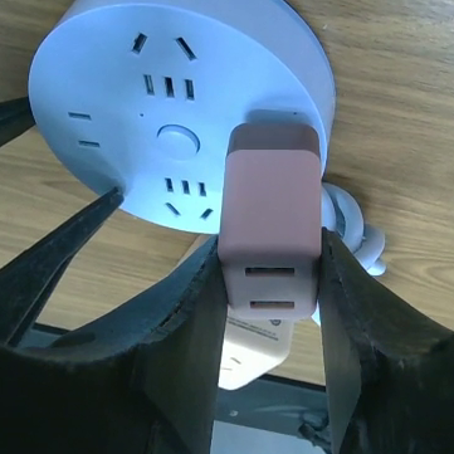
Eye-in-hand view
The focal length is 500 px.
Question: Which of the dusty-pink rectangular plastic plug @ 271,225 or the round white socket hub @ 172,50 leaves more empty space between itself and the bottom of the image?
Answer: the round white socket hub

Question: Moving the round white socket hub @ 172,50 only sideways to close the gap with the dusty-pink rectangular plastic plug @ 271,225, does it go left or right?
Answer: right

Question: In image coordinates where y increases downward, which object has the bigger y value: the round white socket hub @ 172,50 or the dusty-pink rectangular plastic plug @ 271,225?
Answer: the dusty-pink rectangular plastic plug

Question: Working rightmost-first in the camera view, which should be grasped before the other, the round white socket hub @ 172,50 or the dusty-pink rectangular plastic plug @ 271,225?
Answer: the dusty-pink rectangular plastic plug

